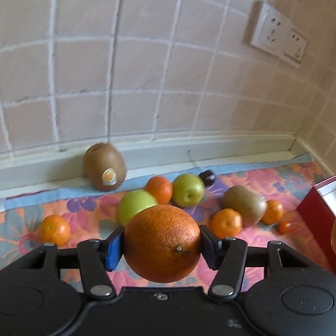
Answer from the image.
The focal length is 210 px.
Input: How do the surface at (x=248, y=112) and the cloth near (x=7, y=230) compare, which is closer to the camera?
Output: Closer: the cloth near (x=7, y=230)
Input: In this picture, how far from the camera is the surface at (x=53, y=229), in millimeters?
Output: Roughly 195 mm.
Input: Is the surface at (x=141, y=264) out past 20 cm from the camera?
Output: no
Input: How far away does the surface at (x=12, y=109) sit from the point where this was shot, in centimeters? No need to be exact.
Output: It's roughly 21 cm from the lens.
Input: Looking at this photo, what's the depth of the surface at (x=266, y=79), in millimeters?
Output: Depth: 351 mm.
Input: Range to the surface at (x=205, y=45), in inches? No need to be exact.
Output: Its depth is about 10 in.
